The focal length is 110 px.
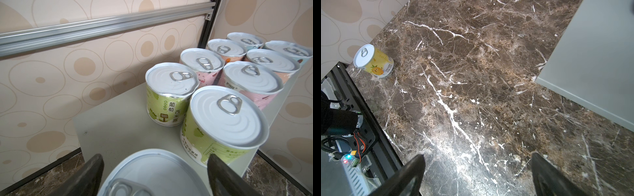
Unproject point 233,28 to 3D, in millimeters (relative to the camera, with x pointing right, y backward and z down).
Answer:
(325, -452, -269)

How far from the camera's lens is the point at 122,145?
0.496 ft

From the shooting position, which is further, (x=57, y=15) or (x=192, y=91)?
(x=57, y=15)

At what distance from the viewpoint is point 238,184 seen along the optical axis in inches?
2.46

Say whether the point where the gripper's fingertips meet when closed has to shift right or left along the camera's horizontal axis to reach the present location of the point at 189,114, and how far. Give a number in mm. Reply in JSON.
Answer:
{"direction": "right", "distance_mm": 38}

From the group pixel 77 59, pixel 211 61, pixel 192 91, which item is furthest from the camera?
pixel 77 59

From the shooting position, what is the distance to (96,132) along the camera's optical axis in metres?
0.16

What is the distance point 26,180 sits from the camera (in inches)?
16.45

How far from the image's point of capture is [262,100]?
14.5 cm

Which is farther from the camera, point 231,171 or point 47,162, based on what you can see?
point 47,162

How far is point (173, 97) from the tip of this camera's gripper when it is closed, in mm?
67

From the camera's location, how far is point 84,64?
334 millimetres

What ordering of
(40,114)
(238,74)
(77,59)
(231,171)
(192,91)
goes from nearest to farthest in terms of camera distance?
1. (231,171)
2. (192,91)
3. (238,74)
4. (77,59)
5. (40,114)

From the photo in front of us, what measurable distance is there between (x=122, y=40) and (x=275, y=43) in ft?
1.28

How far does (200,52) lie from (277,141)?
22.78 inches

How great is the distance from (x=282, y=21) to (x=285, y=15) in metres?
0.01

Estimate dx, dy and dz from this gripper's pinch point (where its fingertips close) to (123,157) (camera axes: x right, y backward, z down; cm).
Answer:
(-4.0, -4.6, 2.1)

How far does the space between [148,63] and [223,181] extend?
17.69 inches

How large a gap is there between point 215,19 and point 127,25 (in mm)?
424

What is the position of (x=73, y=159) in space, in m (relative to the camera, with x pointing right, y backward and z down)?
(-0.346, -0.459, 0.244)

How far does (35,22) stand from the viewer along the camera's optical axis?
231 millimetres

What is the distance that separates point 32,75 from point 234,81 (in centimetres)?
44.4

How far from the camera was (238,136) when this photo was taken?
0.327ft

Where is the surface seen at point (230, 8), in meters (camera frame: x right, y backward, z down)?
(0.301, -0.437, -0.333)

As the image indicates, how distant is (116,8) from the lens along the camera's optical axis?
0.972ft

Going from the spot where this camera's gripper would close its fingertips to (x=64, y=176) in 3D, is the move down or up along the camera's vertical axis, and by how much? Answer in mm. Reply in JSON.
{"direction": "down", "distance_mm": 233}
